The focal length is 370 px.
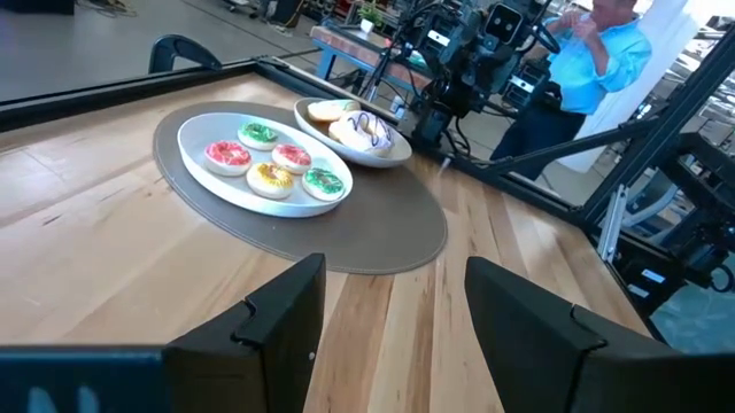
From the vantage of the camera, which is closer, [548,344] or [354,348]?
[548,344]

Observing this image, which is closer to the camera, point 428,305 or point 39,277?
point 39,277

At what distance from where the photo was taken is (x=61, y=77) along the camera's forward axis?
2.043 meters

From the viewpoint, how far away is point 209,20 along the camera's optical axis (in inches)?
171.43

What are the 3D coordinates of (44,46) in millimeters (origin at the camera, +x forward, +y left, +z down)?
(2262, 2001, -1010)

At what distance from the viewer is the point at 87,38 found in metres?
2.600

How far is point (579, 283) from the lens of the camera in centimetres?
54.9

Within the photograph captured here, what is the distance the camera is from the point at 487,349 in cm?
9.3

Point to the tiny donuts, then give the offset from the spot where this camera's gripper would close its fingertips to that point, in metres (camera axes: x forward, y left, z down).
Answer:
(273, 169), offset (0.306, 0.118, -0.065)

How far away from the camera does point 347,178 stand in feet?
1.547

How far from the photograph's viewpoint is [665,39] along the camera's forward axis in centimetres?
303.9

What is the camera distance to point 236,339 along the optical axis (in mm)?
59

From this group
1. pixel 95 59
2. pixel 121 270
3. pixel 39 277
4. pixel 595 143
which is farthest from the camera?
pixel 95 59

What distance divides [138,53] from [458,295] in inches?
126.51

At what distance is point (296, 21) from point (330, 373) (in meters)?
5.105

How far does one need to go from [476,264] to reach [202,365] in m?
0.078

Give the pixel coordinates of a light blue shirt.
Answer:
(578, 68)

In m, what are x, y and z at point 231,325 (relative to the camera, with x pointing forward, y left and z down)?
(0.063, 0.024, 0.020)

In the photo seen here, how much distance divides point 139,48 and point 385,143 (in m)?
3.097
